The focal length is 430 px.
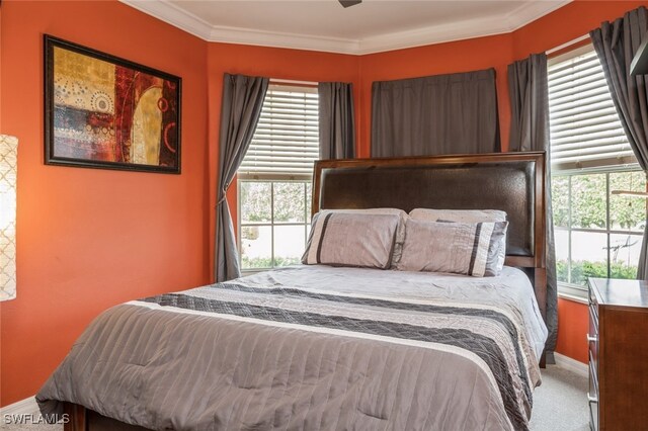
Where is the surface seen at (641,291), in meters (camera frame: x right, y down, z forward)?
(1.43, 0.35, 1.93)

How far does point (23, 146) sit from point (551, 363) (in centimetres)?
379

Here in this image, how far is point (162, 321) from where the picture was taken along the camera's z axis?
1.72m

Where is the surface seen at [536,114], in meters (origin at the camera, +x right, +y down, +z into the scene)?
(1.61, -0.77, 3.25)

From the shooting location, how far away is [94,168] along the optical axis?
2.88 meters

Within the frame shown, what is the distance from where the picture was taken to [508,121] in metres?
3.58

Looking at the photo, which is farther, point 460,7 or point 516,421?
point 460,7

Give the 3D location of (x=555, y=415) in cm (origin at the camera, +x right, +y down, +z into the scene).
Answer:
(131, 113, 242)

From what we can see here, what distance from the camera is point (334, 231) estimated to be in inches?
122

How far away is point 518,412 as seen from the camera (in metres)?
1.35

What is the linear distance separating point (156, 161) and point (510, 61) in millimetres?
3012

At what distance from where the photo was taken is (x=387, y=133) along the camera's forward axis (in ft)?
13.0

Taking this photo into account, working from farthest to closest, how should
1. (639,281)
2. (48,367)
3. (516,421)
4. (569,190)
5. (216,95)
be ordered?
(216,95) > (569,190) > (48,367) > (639,281) > (516,421)

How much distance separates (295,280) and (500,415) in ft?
4.69

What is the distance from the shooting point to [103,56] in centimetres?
291

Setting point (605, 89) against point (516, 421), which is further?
point (605, 89)

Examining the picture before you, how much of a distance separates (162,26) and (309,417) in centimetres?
322

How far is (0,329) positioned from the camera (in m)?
2.37

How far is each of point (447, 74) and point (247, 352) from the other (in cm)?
317

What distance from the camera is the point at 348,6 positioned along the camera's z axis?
332 centimetres

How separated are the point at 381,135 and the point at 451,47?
3.20 ft

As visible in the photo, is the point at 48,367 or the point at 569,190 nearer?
the point at 48,367

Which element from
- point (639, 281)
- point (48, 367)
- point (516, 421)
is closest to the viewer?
point (516, 421)
